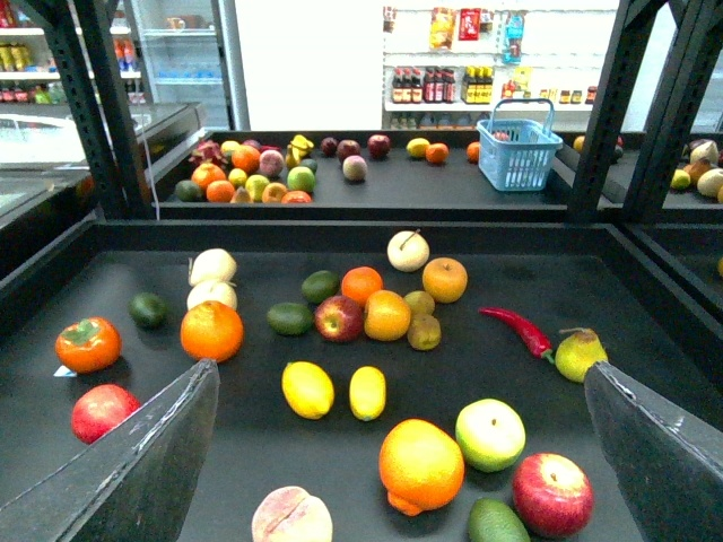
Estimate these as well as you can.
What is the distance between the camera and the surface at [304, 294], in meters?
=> 0.845 m.
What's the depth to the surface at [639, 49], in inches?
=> 33.9 in.
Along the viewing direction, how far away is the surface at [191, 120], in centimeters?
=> 168.3 cm.
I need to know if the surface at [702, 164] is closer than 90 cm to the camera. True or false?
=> False.
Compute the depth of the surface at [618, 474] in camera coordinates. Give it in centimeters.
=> 8.8 cm.
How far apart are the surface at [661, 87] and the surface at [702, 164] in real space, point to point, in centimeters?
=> 79.8 cm.
